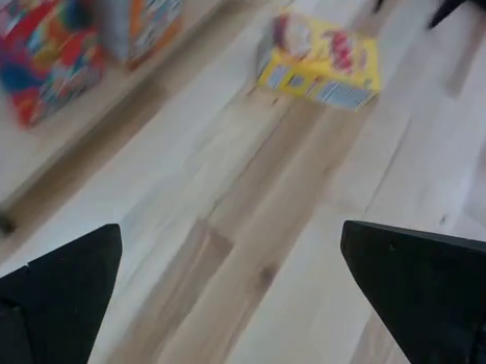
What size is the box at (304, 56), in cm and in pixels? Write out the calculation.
Actual size ≈ 13.2 cm
Opposite edges: (260, 44), (378, 77)
Size in pixels = √((378 − 260)² + (77 − 44)²) = 123 px
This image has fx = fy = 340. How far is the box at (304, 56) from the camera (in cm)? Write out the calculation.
Depth = focal length × actual size / size in pixels = 340 × 13.2 / 123 = 36.5 cm
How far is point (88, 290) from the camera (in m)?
0.084
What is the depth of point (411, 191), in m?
0.345
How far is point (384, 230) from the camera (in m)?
0.086
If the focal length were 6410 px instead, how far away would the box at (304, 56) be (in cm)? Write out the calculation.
Depth = focal length × actual size / size in pixels = 6410 × 13.2 / 123 = 687.9 cm
